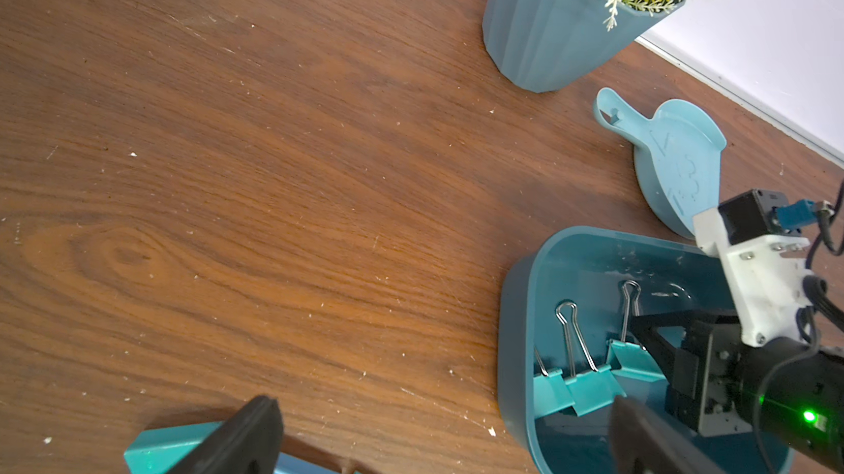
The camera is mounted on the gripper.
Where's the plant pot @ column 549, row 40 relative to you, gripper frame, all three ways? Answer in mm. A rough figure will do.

Right: 87 millimetres / up: 73 millimetres / forward: 233 millimetres.

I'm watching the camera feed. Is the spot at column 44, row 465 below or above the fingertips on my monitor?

Below.

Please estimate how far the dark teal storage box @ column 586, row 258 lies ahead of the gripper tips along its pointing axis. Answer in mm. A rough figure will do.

184 millimetres.

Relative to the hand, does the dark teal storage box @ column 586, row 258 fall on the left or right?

Right.

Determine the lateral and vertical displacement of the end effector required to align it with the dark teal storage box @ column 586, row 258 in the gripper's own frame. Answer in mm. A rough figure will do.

Right: 129 millimetres / down: 88 millimetres.

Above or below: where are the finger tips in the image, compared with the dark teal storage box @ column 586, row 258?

Below.

